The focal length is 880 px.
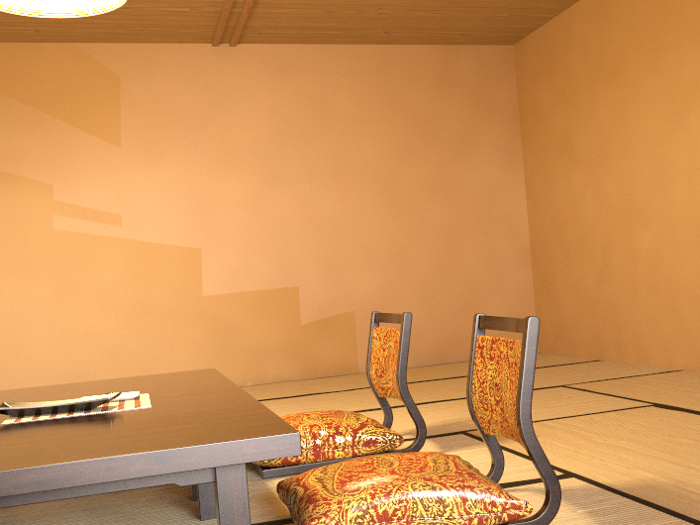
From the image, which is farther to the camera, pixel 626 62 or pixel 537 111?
pixel 537 111

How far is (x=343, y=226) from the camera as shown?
21.8 feet

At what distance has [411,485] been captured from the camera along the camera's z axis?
2163 mm

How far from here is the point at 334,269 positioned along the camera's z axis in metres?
6.62

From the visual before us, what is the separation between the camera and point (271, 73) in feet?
21.6

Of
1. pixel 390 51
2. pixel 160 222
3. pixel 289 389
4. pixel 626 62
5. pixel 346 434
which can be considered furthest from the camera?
pixel 390 51

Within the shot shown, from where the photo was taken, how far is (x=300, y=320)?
6.55 m

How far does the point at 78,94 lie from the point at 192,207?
3.56ft

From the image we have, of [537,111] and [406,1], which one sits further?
[537,111]

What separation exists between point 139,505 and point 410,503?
1165 millimetres

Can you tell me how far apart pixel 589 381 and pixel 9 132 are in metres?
4.17

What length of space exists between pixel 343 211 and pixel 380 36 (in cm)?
133

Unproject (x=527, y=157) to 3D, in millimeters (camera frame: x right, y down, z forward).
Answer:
(1418, -836, 6960)

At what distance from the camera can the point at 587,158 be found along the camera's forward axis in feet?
19.8

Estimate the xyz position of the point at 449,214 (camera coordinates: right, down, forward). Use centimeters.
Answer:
(78, -38, 686)

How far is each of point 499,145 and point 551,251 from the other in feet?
3.23

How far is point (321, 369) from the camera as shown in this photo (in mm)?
6565

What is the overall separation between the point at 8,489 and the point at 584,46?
5.17 m

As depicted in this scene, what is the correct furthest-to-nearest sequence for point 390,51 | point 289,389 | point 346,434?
point 390,51 → point 289,389 → point 346,434

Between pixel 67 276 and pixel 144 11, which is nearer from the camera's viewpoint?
pixel 144 11

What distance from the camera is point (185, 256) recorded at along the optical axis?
637 centimetres

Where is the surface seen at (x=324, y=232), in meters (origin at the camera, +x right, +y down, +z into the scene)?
(-0.19, -0.23, 6.62)

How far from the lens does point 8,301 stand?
6.08m
